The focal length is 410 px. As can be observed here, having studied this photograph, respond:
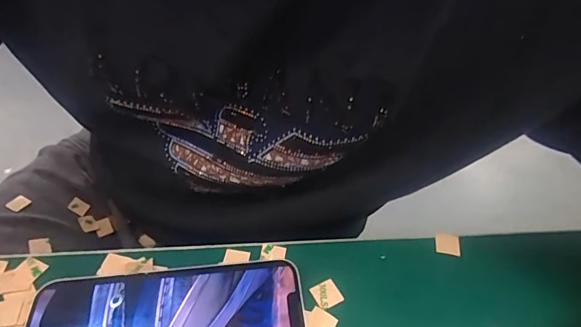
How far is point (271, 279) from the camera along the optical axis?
9.24 inches

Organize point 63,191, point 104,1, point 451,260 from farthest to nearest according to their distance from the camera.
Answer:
point 63,191, point 451,260, point 104,1

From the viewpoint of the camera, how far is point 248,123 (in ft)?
0.80

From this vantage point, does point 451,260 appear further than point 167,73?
Yes

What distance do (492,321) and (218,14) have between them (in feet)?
0.73

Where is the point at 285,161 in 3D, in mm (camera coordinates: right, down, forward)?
(-3, -1, 234)

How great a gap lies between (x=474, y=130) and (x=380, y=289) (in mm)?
110

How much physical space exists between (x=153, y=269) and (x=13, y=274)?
0.08m

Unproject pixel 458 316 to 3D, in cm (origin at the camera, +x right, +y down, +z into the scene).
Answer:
(9.8, 8.9, 23.8)

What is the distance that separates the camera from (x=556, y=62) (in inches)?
6.71

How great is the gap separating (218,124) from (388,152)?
10.8cm

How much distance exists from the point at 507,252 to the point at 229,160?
191mm

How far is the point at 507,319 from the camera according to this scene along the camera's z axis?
0.772ft

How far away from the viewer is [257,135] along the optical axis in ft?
0.80

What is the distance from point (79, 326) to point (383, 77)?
0.20 meters

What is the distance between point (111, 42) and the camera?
217mm

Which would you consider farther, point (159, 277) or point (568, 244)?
point (568, 244)

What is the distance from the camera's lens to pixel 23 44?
26.0 centimetres

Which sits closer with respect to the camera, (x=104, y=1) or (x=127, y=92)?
(x=104, y=1)

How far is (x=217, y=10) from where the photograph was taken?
0.18 m

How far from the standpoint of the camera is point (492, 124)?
192 millimetres

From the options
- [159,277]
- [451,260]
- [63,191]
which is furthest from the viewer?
[63,191]

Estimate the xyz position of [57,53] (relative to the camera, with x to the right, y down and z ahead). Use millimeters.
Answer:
(-146, -69, 256)
